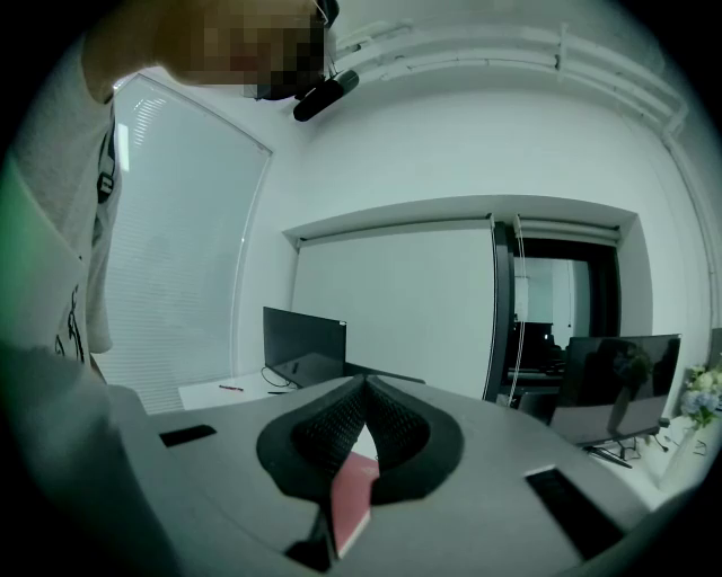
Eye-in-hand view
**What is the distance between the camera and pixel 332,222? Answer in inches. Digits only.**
41.1

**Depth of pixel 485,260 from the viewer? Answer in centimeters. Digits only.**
71.6

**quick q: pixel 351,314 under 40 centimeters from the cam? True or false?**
false

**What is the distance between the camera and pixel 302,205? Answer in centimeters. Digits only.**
114.9

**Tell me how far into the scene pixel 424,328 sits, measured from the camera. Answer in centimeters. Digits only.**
81.0

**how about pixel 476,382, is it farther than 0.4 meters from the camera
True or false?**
true

